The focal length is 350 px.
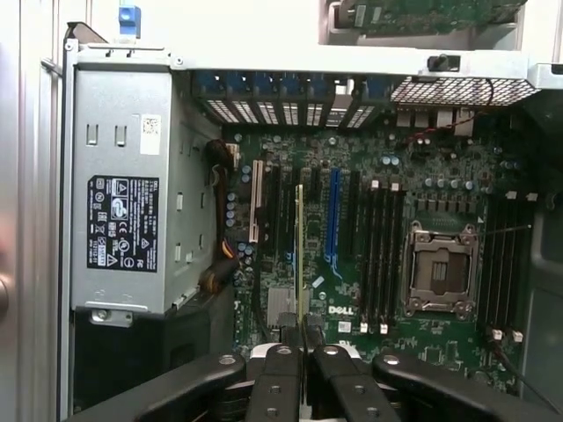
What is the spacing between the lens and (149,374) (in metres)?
0.237

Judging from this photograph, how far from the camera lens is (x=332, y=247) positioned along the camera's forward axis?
364 mm

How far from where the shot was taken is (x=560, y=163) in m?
0.325

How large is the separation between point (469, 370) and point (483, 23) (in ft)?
1.162

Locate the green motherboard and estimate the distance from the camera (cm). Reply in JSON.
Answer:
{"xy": [440, 193], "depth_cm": 36.0}

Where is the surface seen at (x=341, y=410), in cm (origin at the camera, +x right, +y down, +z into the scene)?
(1.4, 4.3, 7.6)

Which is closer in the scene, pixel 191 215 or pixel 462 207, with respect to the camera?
pixel 191 215

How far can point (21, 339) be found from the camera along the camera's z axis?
418 mm

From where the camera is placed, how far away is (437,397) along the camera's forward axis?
0.282ft

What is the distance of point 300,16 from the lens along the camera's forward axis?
14.79 inches

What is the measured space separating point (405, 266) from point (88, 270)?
11.56 inches

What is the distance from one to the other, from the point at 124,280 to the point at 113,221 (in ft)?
0.134

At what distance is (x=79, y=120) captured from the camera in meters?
0.231

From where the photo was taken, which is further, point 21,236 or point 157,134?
point 21,236

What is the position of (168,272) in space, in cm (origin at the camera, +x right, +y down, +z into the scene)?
(-7.8, 4.0, 24.2)

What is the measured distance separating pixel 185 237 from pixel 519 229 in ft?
1.096

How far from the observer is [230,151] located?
346mm

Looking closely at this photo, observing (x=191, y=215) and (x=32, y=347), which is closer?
(x=191, y=215)
